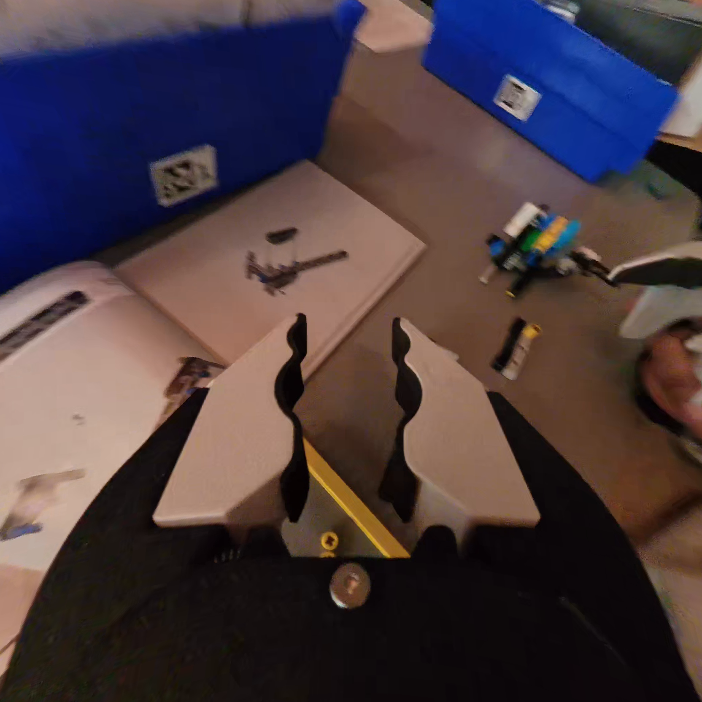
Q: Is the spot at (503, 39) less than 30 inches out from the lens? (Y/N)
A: Y
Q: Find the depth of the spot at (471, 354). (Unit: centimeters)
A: I'd say 24.2 centimeters.
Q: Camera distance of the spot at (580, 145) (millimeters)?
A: It's about 390 millimeters away.
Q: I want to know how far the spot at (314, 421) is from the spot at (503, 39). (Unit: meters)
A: Approximately 0.459 meters.
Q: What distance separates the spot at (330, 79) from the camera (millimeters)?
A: I'd say 239 millimeters.
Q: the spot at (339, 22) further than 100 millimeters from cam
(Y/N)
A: Y
